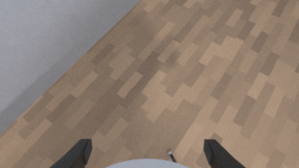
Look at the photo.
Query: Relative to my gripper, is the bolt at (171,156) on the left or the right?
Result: Right.
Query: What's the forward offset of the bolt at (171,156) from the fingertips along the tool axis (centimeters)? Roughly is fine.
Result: About 13 centimeters.
